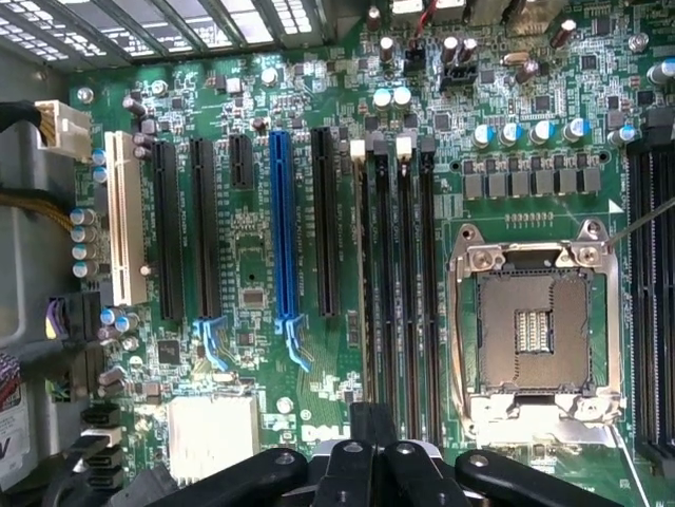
If the silver processor socket slid sideways at a constant speed, which way, right or left, would get it out of the photo later?
a: right b: left
b
If you were moving the silver processor socket instead, would you move it left or right, as the camera sees it, to put it dead centre?
a: right b: left
b
